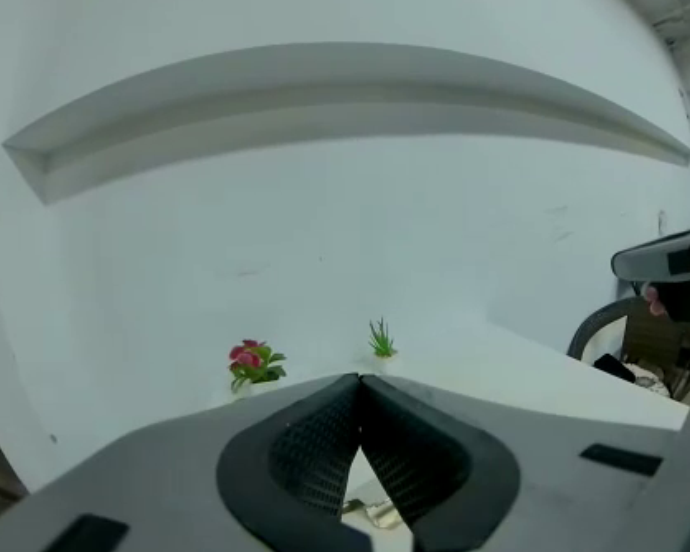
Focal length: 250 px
point 555,260 distance from lens = 791 millimeters.
point 187,99 distance to camera = 496 millimeters.
point 586,225 behind point 268,167 (depth) = 234 millimeters.
measured depth of point 289,106 = 564 millimeters.
range to point 439,98 = 628 millimeters.
point 515,240 distance from viewpoint = 740 millimeters.
